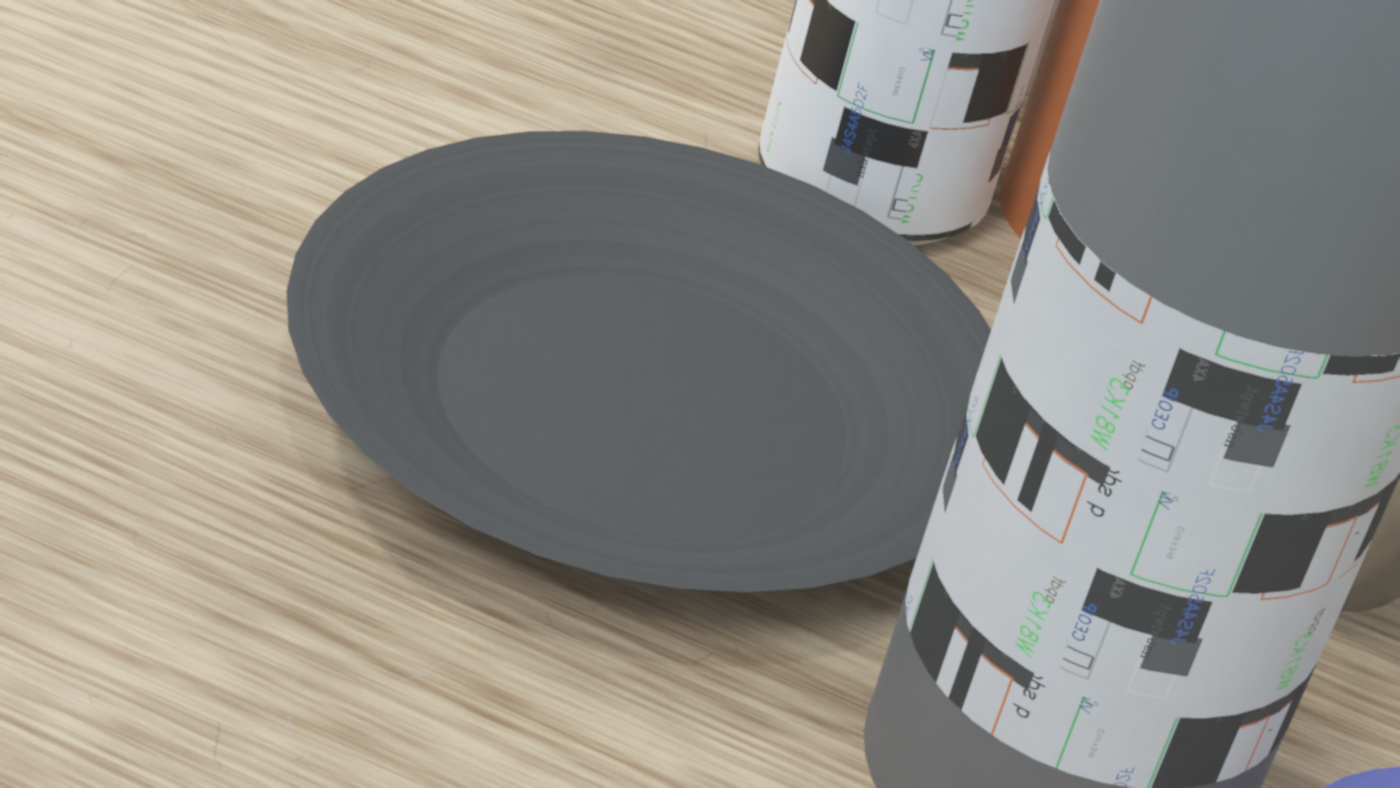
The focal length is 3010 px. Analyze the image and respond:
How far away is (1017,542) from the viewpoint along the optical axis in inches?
23.96

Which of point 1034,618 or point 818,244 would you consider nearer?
point 1034,618

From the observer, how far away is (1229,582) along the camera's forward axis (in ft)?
1.948

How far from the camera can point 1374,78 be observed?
1.718 ft

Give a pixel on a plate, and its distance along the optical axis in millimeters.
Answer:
(639, 357), 772 millimeters

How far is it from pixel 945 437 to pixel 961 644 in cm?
12.9

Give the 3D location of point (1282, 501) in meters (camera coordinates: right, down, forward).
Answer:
(0.112, 0.021, 0.582)

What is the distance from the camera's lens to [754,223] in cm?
81.1

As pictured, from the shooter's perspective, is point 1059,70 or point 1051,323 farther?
point 1059,70

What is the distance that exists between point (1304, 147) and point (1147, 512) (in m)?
0.087

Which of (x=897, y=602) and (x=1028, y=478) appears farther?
(x=897, y=602)

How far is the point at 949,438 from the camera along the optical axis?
2.466 feet

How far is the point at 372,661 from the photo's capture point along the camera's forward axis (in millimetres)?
669

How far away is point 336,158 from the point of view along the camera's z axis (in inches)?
32.37

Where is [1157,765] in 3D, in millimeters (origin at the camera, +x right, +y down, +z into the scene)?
(95, 77, 624)

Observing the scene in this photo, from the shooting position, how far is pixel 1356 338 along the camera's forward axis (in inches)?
22.00

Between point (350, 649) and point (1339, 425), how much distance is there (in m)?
0.228

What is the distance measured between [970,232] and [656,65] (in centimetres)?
11.0
